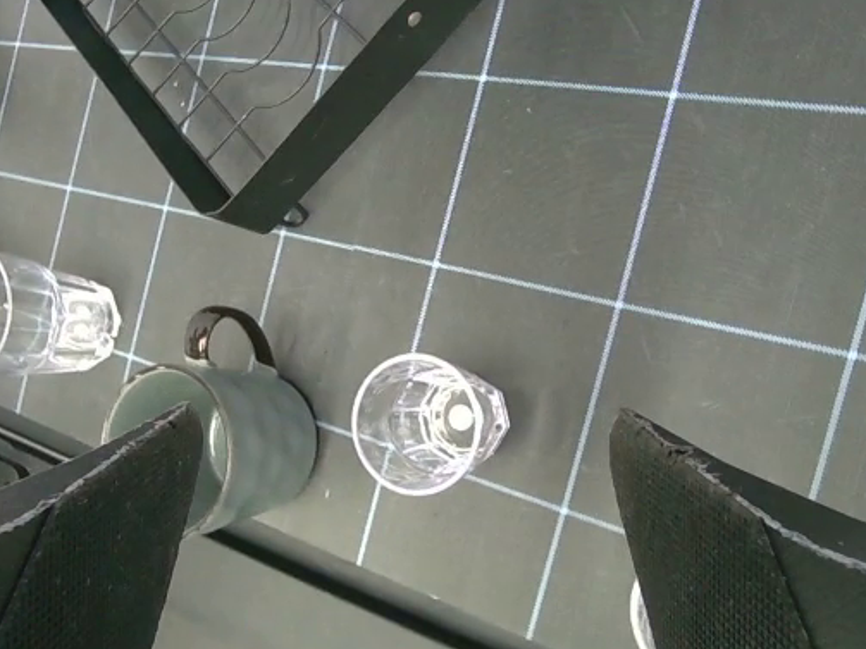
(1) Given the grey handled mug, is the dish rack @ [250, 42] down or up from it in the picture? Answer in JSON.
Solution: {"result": "up"}
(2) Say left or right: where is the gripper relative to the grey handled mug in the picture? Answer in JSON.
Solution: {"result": "right"}
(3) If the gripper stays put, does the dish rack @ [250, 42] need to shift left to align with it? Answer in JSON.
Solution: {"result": false}
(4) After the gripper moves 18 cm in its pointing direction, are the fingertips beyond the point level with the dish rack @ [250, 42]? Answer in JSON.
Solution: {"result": false}
